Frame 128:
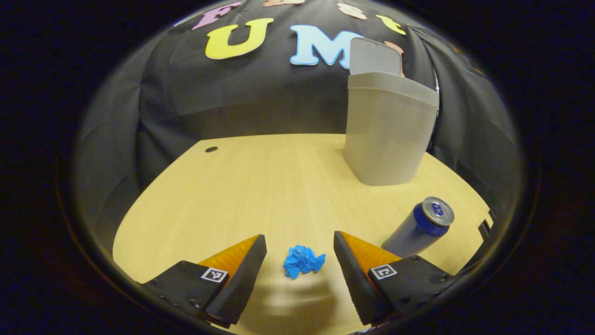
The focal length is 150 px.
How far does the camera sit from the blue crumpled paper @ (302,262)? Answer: Approx. 168mm
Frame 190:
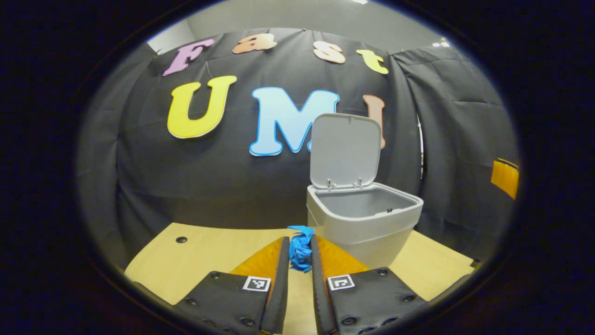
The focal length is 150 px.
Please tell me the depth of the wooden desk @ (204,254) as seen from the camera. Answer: Approx. 384mm
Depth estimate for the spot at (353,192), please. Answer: Approx. 397mm
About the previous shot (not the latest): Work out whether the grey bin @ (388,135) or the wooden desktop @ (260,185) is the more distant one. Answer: The wooden desktop
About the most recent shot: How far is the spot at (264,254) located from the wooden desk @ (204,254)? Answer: Approx. 493mm
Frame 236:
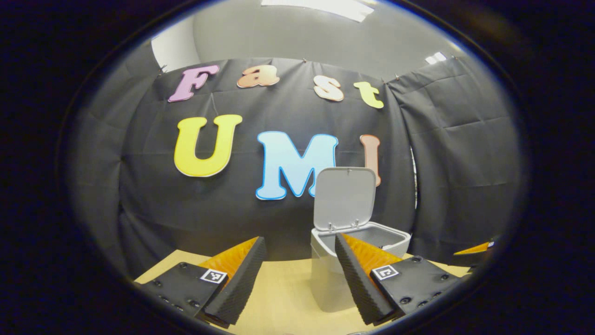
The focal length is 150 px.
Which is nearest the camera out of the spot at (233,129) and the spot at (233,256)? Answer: The spot at (233,256)
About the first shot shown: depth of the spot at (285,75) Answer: Approx. 550mm
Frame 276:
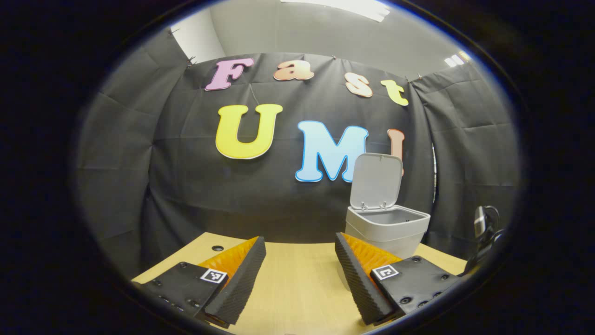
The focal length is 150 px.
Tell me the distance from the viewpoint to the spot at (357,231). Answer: Approx. 354mm
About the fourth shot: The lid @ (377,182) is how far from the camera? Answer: Approx. 491mm
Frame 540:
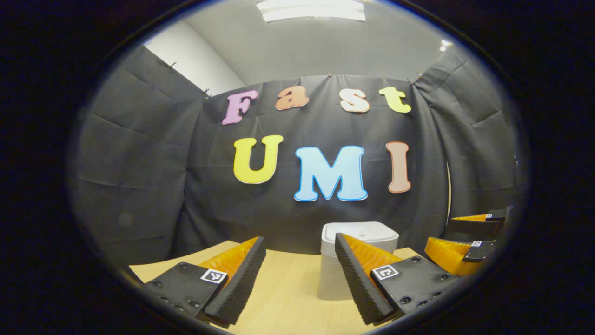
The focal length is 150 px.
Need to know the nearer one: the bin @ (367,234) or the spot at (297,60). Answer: The bin @ (367,234)
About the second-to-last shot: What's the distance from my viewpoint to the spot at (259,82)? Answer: Approx. 770mm
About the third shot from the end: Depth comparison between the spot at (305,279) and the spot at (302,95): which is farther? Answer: The spot at (302,95)
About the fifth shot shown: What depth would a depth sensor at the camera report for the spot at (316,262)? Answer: Approx. 662mm
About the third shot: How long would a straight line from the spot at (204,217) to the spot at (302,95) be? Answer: Approx. 907mm
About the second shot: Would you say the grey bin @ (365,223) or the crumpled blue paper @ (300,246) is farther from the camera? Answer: The grey bin
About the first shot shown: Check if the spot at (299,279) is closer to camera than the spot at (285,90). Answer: Yes
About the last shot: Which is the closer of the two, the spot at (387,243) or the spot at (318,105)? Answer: The spot at (387,243)
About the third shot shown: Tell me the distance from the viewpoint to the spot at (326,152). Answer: Approx. 736mm
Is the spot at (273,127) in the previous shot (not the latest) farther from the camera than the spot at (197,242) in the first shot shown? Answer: Yes
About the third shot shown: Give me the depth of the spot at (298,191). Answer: Approx. 678mm
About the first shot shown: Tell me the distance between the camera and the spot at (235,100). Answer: Approx. 599mm
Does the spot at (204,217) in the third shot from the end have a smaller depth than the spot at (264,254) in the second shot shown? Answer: No
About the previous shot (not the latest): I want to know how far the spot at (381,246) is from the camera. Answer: Approx. 269mm
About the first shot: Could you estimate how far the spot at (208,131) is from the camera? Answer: Approx. 679mm
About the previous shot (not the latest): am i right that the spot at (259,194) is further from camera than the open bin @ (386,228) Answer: Yes
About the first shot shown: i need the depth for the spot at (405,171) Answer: Approx. 323mm
